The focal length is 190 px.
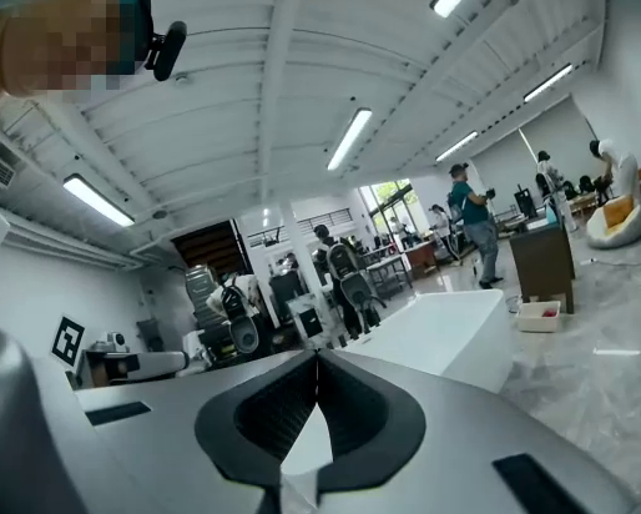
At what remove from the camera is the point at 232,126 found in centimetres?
172.3

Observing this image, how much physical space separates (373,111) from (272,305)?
3709mm

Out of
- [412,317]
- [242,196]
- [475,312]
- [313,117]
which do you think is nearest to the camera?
[475,312]

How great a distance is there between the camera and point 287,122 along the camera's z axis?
2006 mm

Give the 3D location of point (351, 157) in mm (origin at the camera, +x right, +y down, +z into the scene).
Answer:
(588, -1916, 3368)

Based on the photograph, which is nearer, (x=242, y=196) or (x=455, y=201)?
(x=455, y=201)

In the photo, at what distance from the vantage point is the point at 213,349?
2.617 m

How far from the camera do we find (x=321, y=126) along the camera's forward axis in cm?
226.0

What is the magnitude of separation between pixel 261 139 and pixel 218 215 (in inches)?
66.23

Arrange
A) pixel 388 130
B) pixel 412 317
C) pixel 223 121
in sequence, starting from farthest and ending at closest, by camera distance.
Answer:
pixel 388 130 → pixel 223 121 → pixel 412 317

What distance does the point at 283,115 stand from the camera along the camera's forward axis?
1.868 metres

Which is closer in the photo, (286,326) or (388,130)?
(388,130)

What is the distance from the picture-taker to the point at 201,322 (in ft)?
9.676

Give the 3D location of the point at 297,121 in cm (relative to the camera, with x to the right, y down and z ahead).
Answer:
(-28.9, -168.4, 204.3)

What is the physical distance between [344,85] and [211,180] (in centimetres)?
219.2

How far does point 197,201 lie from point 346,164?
2.855m

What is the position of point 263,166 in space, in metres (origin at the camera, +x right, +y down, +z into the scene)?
(-0.788, -1.254, 2.413)

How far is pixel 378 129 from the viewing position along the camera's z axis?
2670 mm

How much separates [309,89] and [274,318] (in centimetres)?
359.0

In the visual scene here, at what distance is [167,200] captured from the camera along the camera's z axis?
236.8 centimetres

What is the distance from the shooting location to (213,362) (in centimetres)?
245.1

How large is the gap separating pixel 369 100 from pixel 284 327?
3.852 meters

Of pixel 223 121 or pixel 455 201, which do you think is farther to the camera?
pixel 455 201
